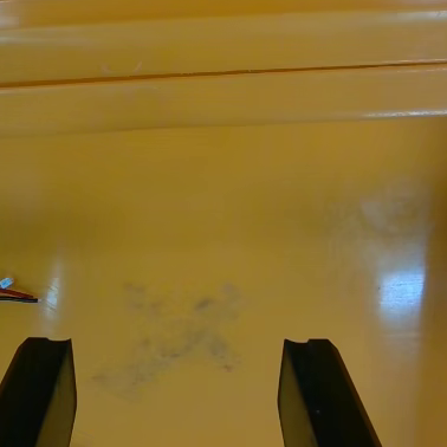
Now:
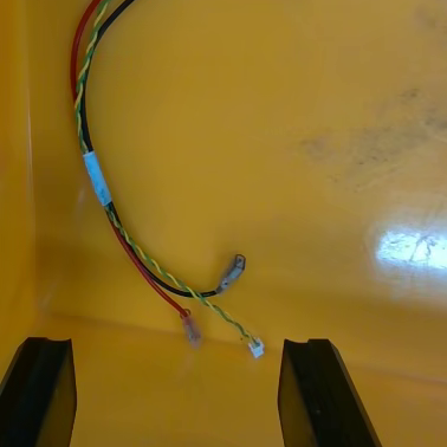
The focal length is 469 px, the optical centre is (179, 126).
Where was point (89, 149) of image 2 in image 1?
out of view
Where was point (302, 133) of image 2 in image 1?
[90, 373]
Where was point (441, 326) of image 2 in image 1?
out of view
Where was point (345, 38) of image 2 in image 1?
[93, 321]
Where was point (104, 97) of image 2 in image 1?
out of view
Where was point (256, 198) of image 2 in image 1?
[77, 413]
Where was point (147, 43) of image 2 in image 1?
out of view
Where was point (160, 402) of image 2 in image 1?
out of view
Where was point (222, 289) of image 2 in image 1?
out of view
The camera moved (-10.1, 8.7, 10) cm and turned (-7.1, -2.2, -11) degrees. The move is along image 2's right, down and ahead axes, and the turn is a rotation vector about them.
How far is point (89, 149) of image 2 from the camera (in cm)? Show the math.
Match in image 1: out of view, so can't triangulate
Estimated depth ≈ 17.3 cm
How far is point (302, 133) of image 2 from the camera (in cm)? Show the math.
Match in image 1: (90, 373)
Lens distortion: small
With the camera's turn undone = (90, 373) rotated by (7.1, 2.2, 11) degrees = (75, 284)
Shift in x = 75 − 302 = -227 px
Pixels from centre = 75 − 179 = -104 px
Depth = (focal length × move right − pixels from centre × move ahead) / shift = (469 × (-10.1) − (-104) × 10) / (-227) = (-4736.9 − (-1040)) / (-227) = -3696.9 / (-227) = 16.3 cm
